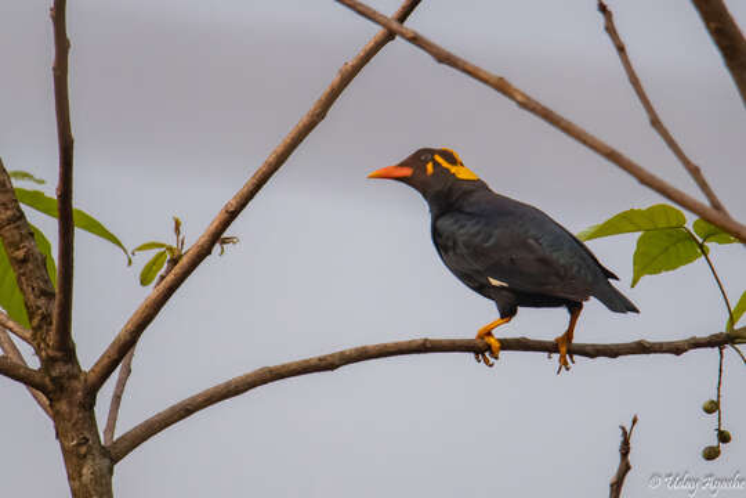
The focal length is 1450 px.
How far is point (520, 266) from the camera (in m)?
1.316
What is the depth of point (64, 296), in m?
0.896
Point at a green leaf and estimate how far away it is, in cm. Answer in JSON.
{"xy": [78, 216], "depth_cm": 99.2}
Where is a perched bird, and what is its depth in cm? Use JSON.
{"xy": [503, 245], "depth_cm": 134.3}
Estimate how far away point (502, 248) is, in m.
1.340
